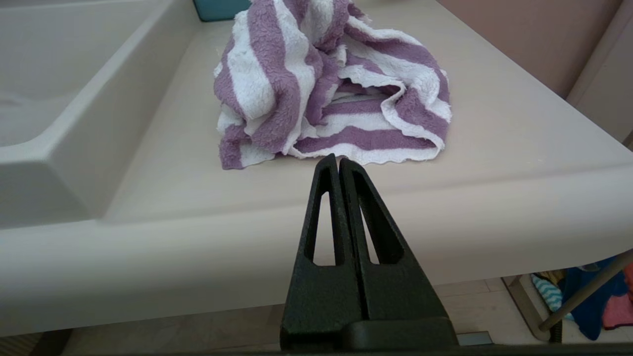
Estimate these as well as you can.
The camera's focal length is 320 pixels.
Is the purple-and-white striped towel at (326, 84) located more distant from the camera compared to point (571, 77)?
Nope

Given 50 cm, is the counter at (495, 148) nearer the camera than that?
Yep

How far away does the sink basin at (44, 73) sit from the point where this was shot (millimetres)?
441 mm

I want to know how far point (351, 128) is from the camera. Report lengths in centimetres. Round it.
26 cm

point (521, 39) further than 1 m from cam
Nope

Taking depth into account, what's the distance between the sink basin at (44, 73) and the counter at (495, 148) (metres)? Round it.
0.57 m

